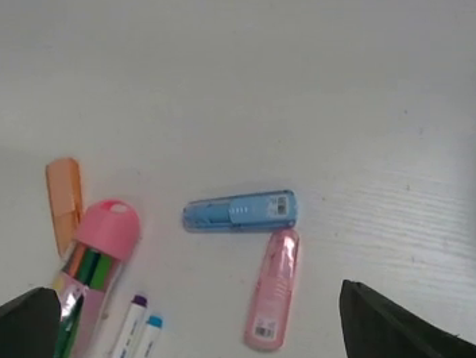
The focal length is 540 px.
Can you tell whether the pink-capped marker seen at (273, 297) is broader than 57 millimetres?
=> no
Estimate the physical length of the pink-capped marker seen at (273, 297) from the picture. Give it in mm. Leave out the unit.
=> 86
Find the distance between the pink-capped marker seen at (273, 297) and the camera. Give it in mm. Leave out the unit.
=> 373
